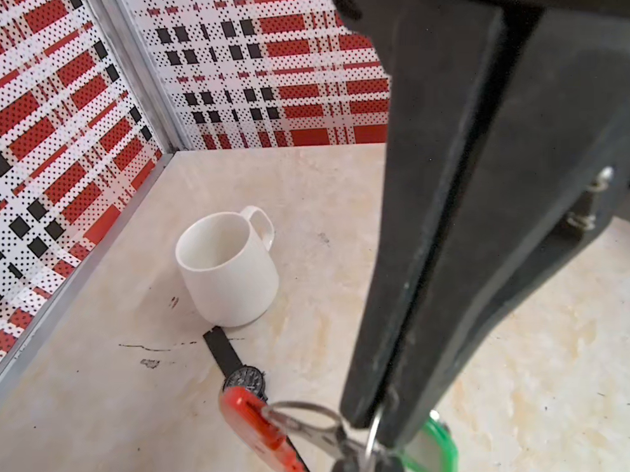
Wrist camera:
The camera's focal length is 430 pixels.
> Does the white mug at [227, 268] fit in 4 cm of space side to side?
no
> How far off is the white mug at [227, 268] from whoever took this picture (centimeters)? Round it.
42 cm
